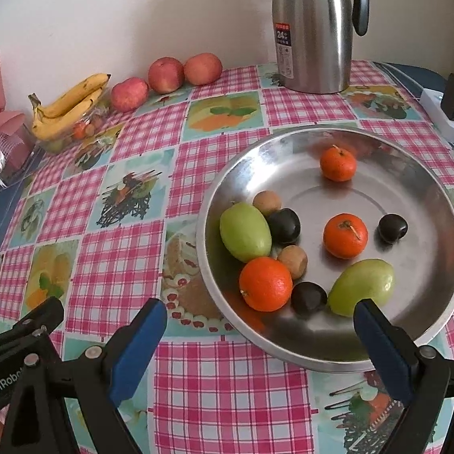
Q: Width of the tangerine at pixel (x=264, y=279) greater than 0.8 inches?
A: yep
Q: How far is the metal bowl at pixel (x=391, y=181) from me, looking through this camera? A rough figure will do.
A: around 9 inches
Q: Give me the depth of the green fruit at pixel (x=371, y=277). A rough figure will do.
A: around 6 inches
